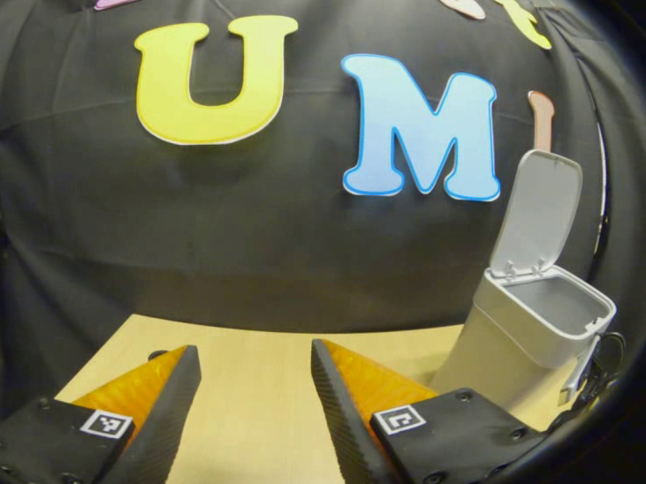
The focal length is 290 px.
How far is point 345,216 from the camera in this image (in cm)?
55.2

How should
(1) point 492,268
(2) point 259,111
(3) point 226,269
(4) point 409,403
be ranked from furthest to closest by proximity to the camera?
(3) point 226,269 > (2) point 259,111 > (1) point 492,268 > (4) point 409,403

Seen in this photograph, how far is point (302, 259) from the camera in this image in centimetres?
56.8

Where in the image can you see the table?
(252, 428)

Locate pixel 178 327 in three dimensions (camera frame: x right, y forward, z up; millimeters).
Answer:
(-348, 612, -253)

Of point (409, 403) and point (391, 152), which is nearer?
point (409, 403)

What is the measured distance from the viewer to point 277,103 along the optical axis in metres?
0.45

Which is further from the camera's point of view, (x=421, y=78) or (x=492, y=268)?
(x=421, y=78)

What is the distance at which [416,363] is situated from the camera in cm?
61.0

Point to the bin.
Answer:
[517, 340]

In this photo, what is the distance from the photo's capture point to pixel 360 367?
0.12 meters

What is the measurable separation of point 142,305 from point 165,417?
24.41 inches

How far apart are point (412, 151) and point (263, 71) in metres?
0.34

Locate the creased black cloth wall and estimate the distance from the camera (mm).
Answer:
(84,207), 443 mm

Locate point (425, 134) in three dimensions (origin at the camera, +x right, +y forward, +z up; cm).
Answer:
(22.5, 52.2, 23.9)

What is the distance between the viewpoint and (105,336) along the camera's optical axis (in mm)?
556

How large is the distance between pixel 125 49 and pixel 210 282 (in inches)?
24.53

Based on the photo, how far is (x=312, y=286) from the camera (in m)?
0.60

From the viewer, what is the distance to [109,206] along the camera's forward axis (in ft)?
1.50

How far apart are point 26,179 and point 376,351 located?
1.00 m
